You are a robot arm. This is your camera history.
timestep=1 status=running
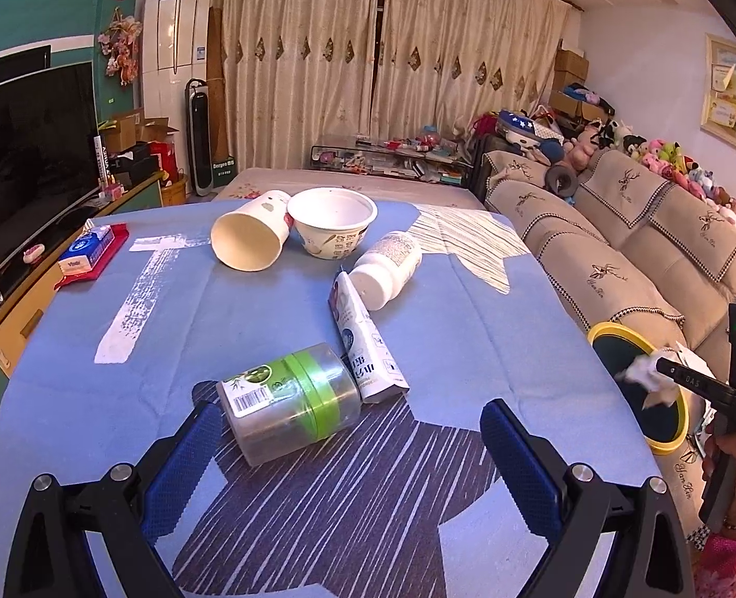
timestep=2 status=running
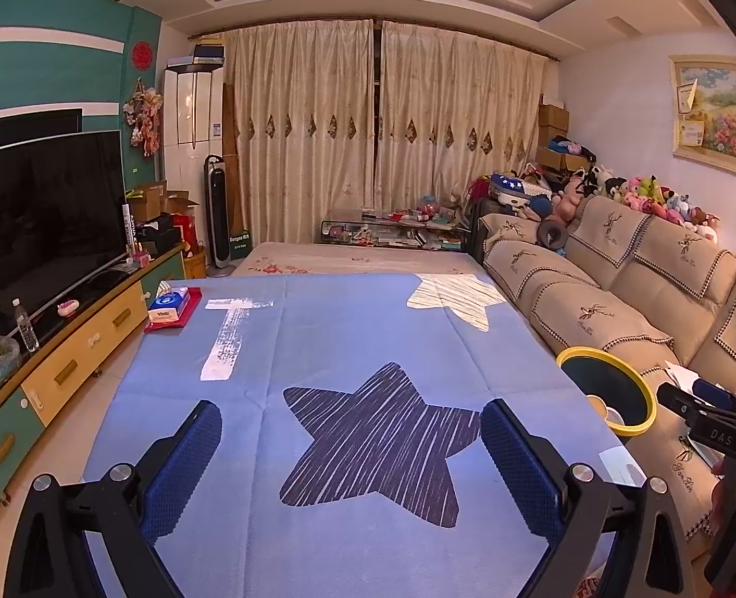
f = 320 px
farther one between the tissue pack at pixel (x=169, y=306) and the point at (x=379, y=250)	The point at (x=379, y=250)
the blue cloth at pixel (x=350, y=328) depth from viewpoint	0.406 meters
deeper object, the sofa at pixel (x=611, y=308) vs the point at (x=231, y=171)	The point at (x=231, y=171)
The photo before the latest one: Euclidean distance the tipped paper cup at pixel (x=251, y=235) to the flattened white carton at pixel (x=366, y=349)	0.167 meters
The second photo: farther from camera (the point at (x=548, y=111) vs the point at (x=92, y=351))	The point at (x=548, y=111)
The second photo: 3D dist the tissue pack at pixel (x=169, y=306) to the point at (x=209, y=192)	2.171 meters
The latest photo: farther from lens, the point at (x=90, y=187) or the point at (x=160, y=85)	The point at (x=160, y=85)
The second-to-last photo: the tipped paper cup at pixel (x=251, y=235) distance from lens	0.295 meters
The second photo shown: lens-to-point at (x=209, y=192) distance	2.146 meters
